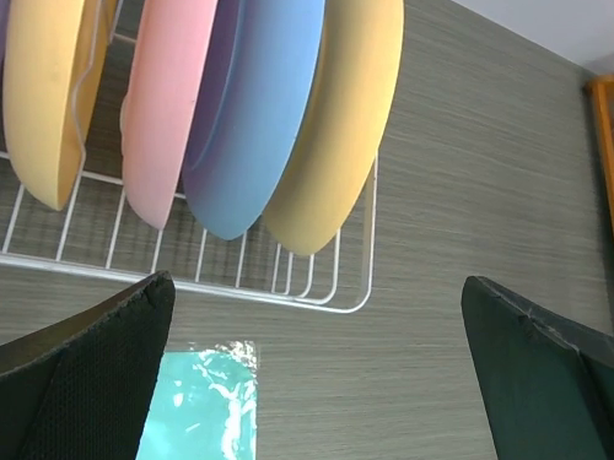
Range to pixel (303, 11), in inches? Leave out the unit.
8.5
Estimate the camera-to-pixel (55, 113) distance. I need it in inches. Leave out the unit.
7.5
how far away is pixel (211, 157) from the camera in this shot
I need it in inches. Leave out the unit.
9.7
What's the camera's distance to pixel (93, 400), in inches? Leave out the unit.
3.9
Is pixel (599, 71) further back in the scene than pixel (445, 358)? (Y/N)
Y
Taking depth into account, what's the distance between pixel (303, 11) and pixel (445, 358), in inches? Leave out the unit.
14.3
